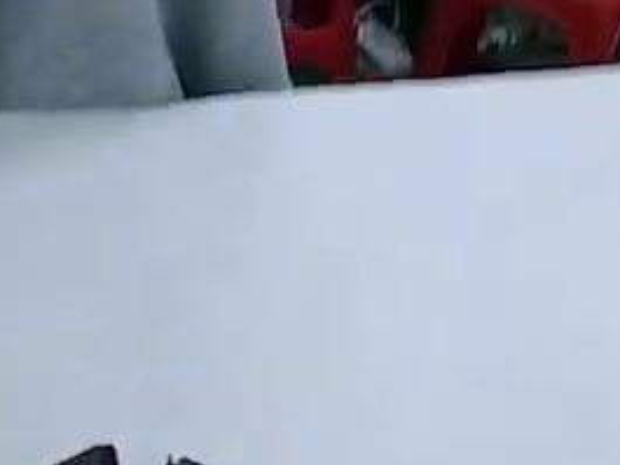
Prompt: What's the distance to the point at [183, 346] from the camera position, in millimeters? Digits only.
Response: 380

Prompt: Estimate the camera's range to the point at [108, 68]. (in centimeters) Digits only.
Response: 49.7

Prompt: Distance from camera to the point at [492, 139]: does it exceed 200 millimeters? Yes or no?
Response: yes

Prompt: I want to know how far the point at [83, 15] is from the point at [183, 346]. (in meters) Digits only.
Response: 0.180

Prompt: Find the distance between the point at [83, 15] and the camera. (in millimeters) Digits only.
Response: 478

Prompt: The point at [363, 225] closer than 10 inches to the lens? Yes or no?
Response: no

